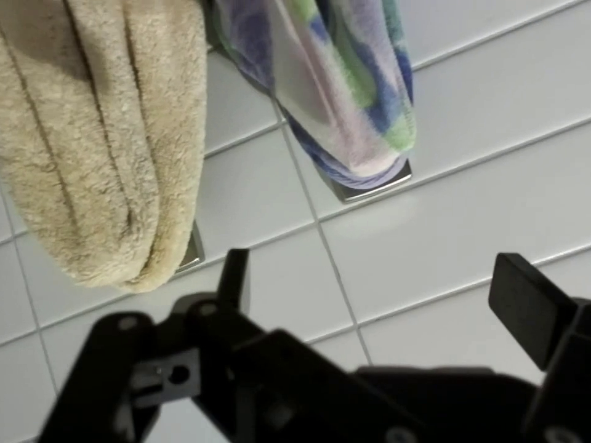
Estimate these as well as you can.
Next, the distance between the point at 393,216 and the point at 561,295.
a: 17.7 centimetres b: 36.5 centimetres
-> a
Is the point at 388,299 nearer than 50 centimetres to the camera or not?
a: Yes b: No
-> a
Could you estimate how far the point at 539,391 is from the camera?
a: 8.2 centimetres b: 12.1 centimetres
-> a
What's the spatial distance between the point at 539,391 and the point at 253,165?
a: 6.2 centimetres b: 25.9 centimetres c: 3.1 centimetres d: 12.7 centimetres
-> b
